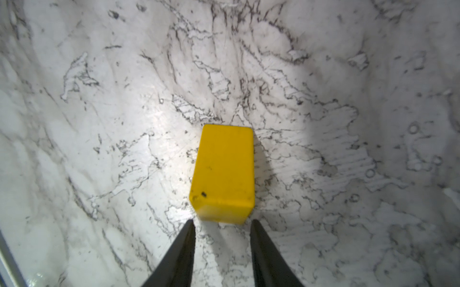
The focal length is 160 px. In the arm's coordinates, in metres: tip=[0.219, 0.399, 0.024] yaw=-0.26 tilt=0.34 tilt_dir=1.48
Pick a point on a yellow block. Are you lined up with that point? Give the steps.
Yellow block: at (223, 174)
Where the gripper would land: (222, 223)
Error right in the picture ≈ 0.002 m
Error up in the picture ≈ 0.037 m
Picture right, in the arm's axes = (cos(yaw), sin(yaw)) = (cos(-0.26), sin(-0.26)) = (0.966, -0.257)
Picture up, in the arm's axes = (-sin(yaw), cos(yaw)) = (0.257, 0.966)
Move = error right · picture right + error up · picture up = 0.002 · (0.966, -0.257) + 0.037 · (0.257, 0.966) = (0.011, 0.035) m
Goal = tip + move = (0.219, 0.399) + (0.011, 0.035) = (0.230, 0.434) m
Length of the move = √(0.011² + 0.035²) = 0.037 m
Lined up (within 0.02 m)? 0.037 ≥ 0.02, so no
